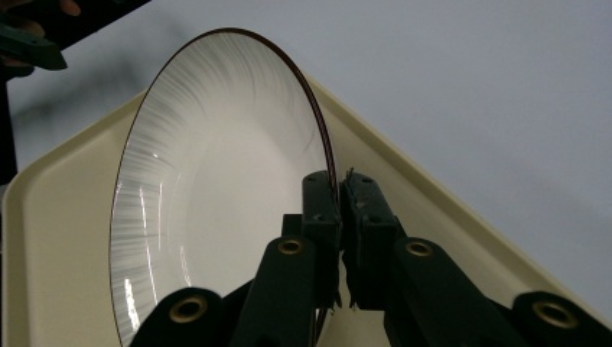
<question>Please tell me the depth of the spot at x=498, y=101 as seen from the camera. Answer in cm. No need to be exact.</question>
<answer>21 cm</answer>
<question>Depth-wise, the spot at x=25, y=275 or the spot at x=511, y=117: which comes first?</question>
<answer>the spot at x=511, y=117</answer>
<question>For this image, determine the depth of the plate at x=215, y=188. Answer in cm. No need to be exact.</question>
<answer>17 cm</answer>
